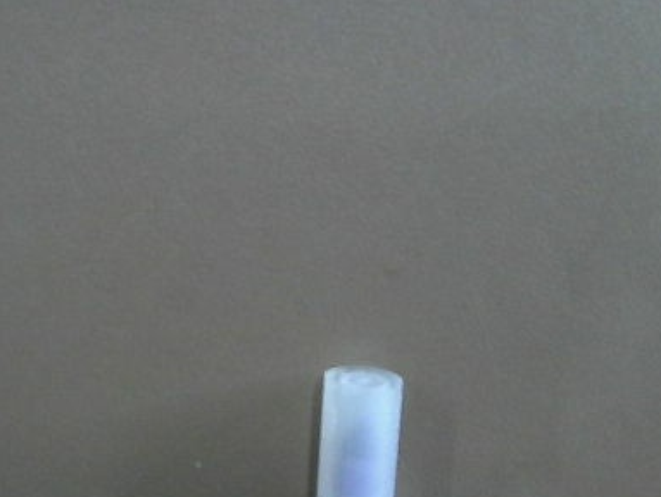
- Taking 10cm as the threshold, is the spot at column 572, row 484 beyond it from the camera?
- Yes
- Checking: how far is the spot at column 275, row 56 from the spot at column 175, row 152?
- They're about 3cm apart.
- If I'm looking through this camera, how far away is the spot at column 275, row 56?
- Maybe 16cm.
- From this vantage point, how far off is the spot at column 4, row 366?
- The camera is 16cm from the spot at column 4, row 366.
